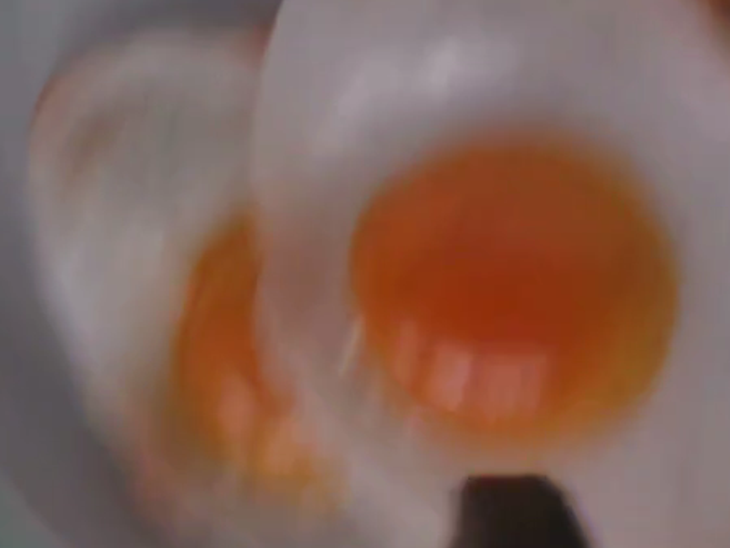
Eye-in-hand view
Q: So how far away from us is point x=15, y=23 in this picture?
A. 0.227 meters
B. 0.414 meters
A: A.
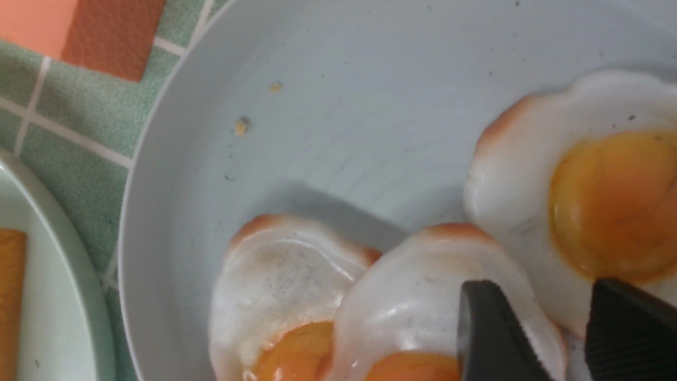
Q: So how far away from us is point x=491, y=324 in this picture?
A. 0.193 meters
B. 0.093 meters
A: B.
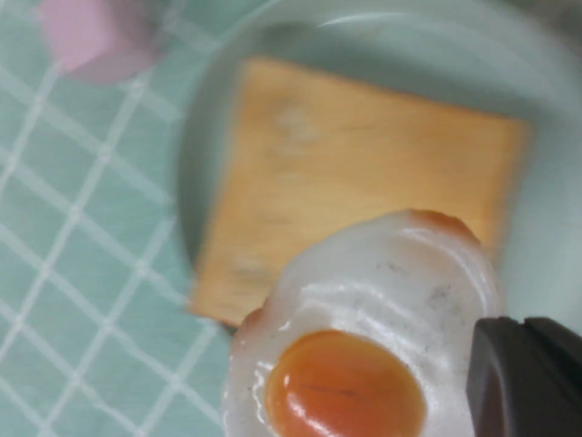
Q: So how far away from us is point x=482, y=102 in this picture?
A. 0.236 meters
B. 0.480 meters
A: A.
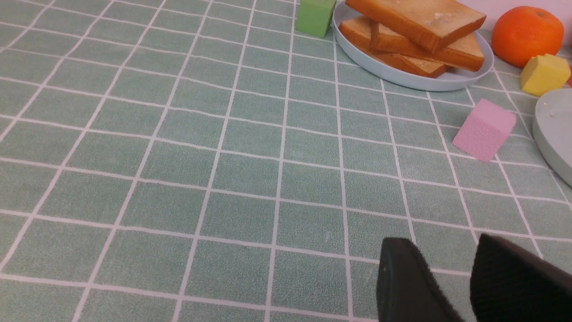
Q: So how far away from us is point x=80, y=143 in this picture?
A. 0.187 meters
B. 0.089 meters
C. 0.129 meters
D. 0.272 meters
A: D.
